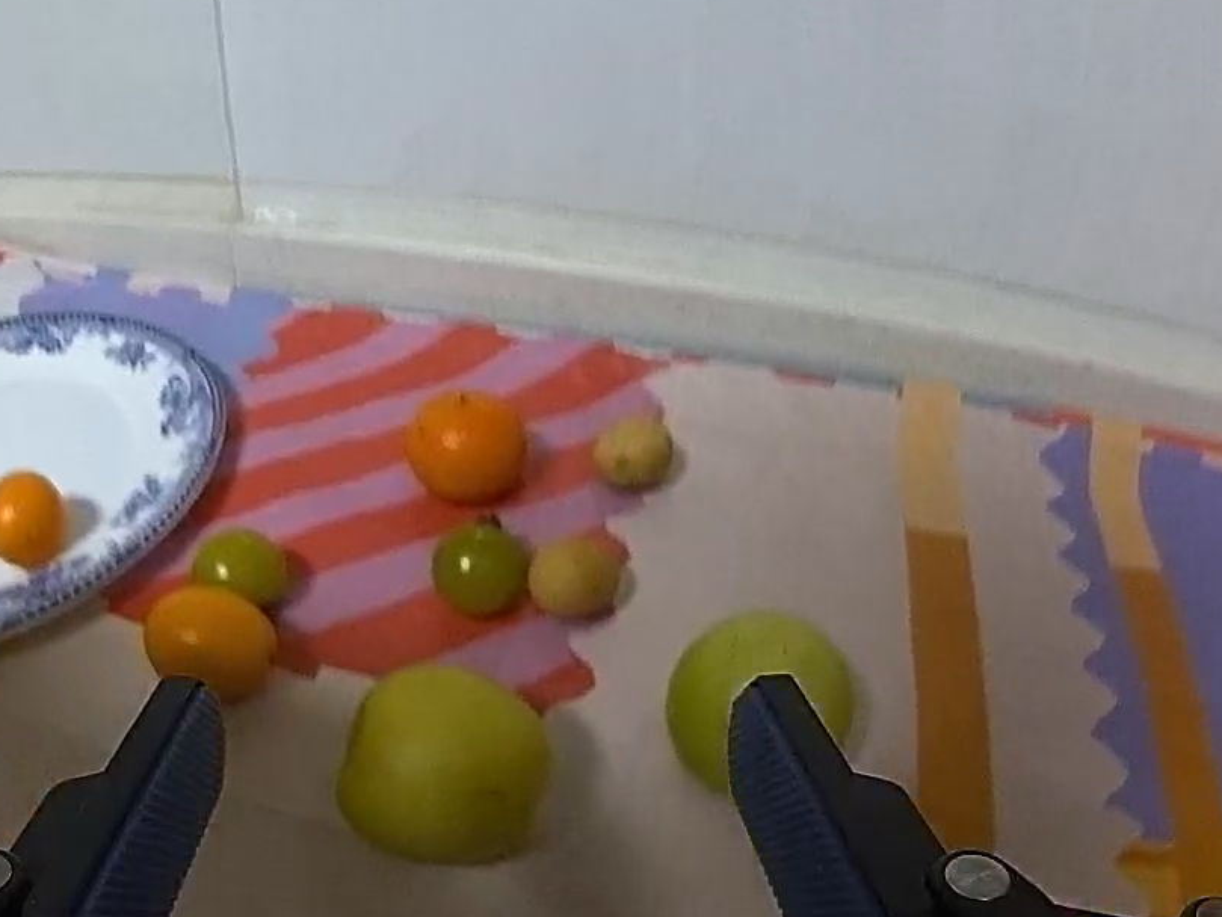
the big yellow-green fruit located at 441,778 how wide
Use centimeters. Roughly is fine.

about 5 cm

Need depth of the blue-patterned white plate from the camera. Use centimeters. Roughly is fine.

about 37 cm

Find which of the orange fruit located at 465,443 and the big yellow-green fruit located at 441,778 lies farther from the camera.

the orange fruit

